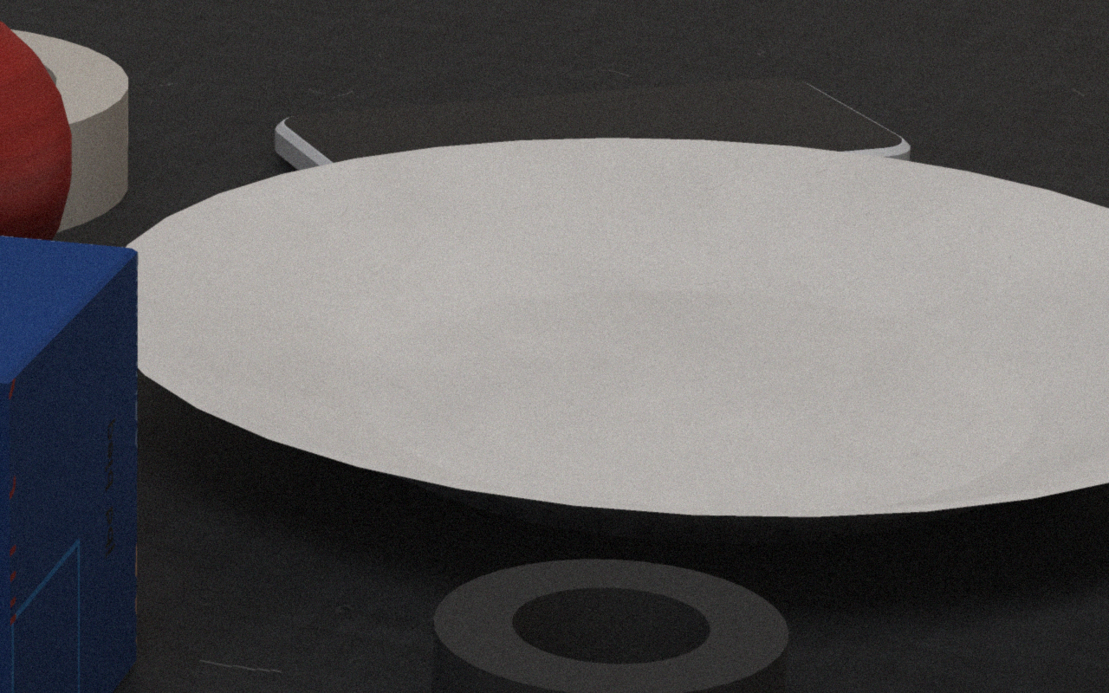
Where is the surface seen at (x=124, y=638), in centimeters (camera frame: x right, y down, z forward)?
(-7.1, 4.8, 69.0)

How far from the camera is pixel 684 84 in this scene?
1065mm

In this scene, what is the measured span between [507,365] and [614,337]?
2.9 cm

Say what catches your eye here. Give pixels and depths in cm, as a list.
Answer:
- plate (651,332): 86.2 cm

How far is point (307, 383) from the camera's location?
2.674 ft

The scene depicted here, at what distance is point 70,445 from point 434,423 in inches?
6.52

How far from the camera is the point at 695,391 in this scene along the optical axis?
0.829 meters

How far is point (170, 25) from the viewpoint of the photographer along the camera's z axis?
1.102 metres

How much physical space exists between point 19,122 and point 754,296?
16.1cm

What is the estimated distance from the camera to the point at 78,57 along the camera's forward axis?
0.976 metres

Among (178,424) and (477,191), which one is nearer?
(178,424)

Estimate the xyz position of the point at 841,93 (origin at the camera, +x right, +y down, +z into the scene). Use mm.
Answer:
(73, -64, 1062)

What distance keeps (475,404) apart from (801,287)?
103 millimetres

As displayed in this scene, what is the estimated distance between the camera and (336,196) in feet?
2.925

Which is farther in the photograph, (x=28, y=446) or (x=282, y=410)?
(x=282, y=410)

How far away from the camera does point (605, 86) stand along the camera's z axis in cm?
106.0

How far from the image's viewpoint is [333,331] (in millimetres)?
846

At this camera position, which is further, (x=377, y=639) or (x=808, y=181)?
(x=808, y=181)
